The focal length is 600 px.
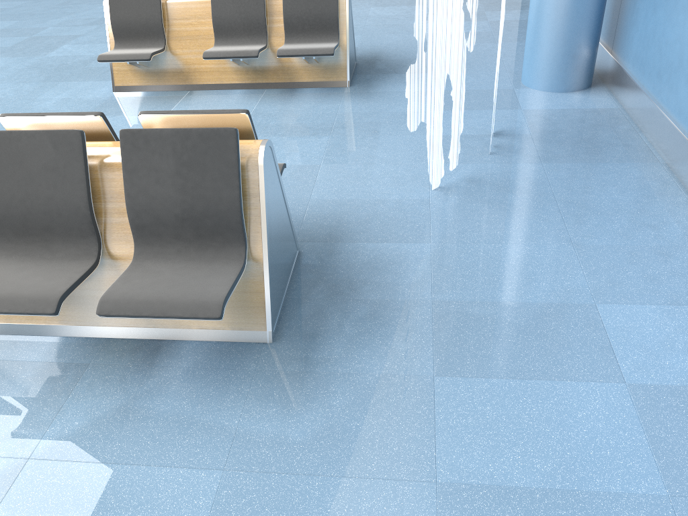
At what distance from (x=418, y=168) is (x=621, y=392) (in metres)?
2.10

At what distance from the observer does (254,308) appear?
260cm

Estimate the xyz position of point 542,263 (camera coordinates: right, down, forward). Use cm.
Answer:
(100, 3, 300)

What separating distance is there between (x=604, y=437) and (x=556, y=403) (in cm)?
20

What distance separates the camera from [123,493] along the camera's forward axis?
204cm

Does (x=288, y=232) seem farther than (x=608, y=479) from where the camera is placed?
Yes

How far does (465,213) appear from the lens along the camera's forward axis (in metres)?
3.45

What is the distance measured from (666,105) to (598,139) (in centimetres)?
46

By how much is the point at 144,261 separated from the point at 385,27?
5.56 metres

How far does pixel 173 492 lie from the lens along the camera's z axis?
203 centimetres

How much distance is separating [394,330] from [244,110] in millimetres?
1150

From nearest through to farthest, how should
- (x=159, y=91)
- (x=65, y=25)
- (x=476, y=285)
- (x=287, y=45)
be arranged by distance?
(x=476, y=285), (x=287, y=45), (x=159, y=91), (x=65, y=25)

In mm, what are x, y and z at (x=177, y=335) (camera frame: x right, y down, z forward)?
(-746, 348, 2671)

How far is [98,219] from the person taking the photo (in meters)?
2.58

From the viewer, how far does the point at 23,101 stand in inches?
222

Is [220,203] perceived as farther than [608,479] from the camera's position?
Yes

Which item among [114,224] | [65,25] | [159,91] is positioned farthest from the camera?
[65,25]

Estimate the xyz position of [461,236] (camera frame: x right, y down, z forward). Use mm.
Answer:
(640, -119, 3253)

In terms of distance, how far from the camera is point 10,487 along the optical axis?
2084mm

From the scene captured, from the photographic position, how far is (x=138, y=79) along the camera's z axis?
564cm

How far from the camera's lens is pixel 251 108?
201 inches

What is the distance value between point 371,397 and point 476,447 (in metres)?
0.44

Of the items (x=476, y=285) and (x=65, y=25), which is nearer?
(x=476, y=285)
